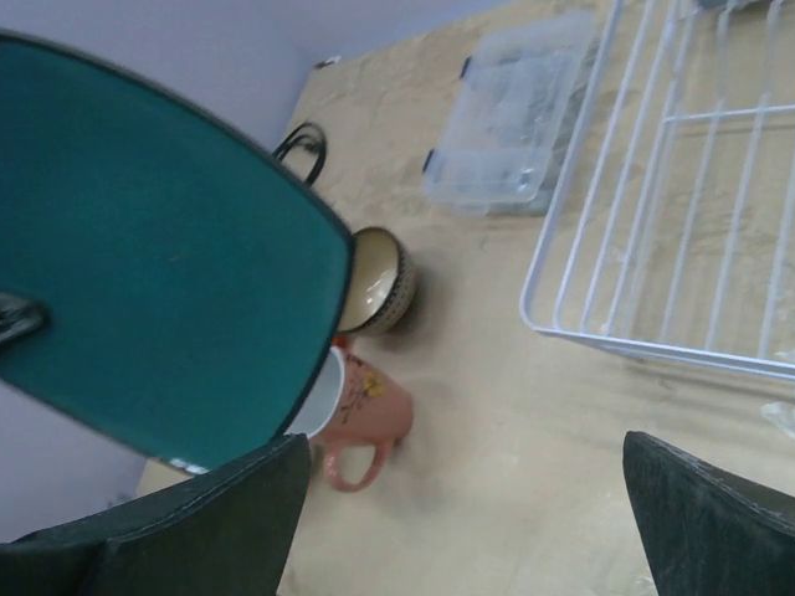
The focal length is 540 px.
**Question:** Which word, right or left, makes 'the salmon-pink mug is not to the ___ of the gripper' false from the camera's view?
[A] left
[B] right
**Answer:** A

**Question:** As the camera sees it, are both 'the gripper isn't right of the salmon-pink mug' and 'the salmon-pink mug isn't left of the gripper' true?
[A] yes
[B] no
**Answer:** B

